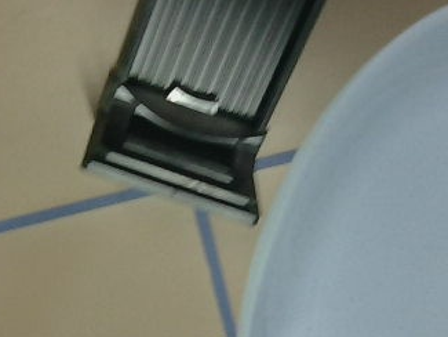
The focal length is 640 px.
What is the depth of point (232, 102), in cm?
42.2
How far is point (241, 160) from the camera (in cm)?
43.6
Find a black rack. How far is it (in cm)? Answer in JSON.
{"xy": [218, 84], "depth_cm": 41.7}
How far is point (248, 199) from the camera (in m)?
0.440
